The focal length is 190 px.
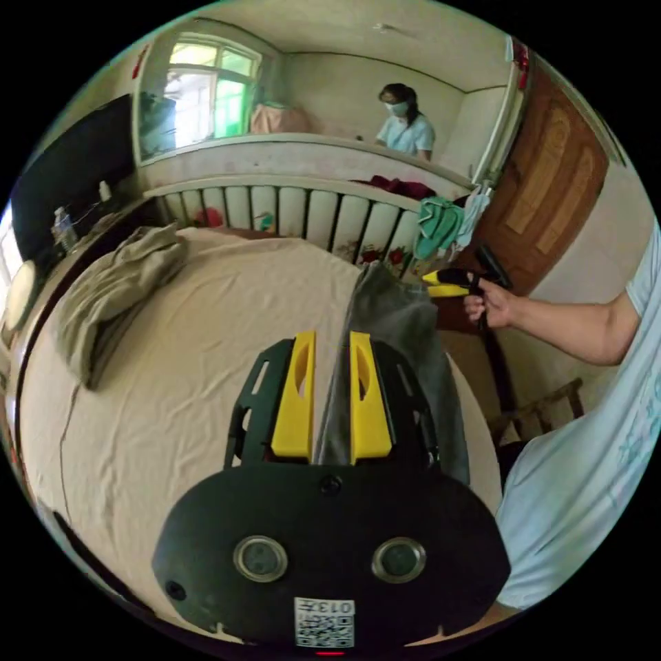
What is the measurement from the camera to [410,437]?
65mm

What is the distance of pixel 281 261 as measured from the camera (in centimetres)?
45.3

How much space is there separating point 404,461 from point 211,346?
339 mm

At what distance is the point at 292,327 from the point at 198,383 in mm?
189

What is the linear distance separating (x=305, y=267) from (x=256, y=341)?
0.752ft

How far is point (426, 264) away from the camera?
0.849 metres

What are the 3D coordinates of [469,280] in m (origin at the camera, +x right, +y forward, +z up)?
(0.253, 0.299, 0.102)

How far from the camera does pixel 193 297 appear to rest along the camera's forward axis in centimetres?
35.2

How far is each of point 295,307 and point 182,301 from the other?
25.3cm

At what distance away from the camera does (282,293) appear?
15.43 inches

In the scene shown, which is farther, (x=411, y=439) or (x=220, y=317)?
(x=220, y=317)

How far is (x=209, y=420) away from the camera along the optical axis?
0.233m

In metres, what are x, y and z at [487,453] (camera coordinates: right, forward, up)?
(0.293, 0.258, -0.222)

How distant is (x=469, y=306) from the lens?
32.5 centimetres

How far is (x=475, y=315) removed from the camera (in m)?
0.322

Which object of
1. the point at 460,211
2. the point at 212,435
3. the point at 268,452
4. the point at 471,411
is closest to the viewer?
the point at 268,452

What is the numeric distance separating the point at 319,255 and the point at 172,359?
16.42 inches

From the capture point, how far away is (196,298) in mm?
351

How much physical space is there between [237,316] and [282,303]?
9.2 centimetres

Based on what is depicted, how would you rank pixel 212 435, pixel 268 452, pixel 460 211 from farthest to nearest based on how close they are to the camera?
pixel 460 211, pixel 212 435, pixel 268 452

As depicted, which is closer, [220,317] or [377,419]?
[377,419]

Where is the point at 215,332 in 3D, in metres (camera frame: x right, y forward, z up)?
(-0.212, 0.315, 0.006)
